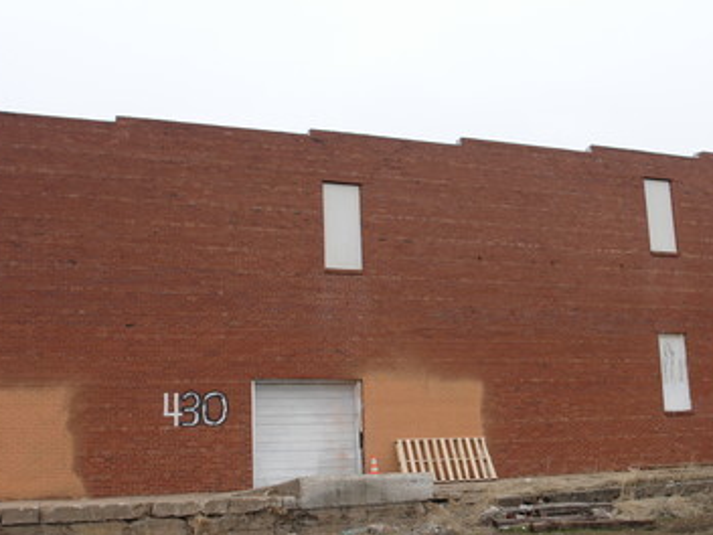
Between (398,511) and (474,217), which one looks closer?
(398,511)

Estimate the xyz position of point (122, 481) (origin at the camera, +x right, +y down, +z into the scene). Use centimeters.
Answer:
(-472, 435, 1773)

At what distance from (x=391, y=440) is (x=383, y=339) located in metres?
2.35

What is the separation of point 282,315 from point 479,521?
25.1 feet

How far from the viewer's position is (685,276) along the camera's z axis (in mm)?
22719

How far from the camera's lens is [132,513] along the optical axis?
39.5 ft

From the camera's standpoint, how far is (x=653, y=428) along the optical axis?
21.4 meters

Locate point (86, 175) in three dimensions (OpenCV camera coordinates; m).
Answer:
(-5.69, -1.92, 19.06)

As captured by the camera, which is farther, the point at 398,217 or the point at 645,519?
the point at 398,217

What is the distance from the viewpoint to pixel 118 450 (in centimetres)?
1785

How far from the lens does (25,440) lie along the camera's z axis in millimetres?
17445

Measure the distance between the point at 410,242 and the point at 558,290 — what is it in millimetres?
4064

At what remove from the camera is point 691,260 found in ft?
75.1

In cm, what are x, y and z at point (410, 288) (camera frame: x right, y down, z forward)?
(129, 52, 2054)

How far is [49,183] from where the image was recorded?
1880 centimetres

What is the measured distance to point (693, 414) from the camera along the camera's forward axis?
21819mm

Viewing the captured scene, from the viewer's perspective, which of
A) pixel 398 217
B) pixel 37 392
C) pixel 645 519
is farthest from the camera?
pixel 398 217

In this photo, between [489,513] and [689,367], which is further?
[689,367]

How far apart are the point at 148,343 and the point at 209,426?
2.16m

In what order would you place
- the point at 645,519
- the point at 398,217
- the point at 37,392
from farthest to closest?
the point at 398,217, the point at 37,392, the point at 645,519

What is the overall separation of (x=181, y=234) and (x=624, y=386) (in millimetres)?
11479

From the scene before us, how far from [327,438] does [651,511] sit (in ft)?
26.0

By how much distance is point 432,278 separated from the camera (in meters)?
20.8
